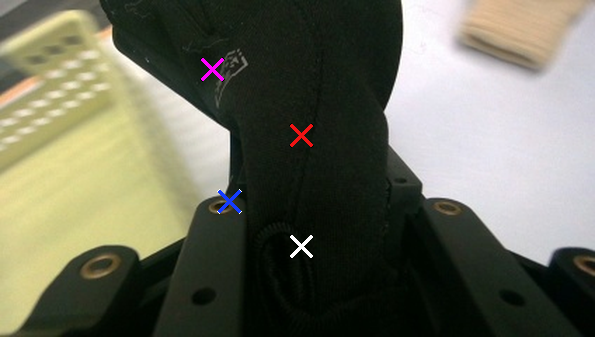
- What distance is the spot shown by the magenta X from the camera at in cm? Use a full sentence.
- The estimated depth of the spot shown by the magenta X from the camera is 9.4 cm.
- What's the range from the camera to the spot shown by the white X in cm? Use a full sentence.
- From where the picture was taken, the spot shown by the white X is about 7.2 cm away.
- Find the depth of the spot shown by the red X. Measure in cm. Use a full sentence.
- In this image, the depth of the spot shown by the red X is roughly 7.8 cm.
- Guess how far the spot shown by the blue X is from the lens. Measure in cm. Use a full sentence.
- The distance between the lens and the spot shown by the blue X is 8.2 cm.
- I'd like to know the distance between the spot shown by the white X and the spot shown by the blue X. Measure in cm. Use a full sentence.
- The straight-line distance between the spot shown by the white X and the spot shown by the blue X is 2.3 cm.
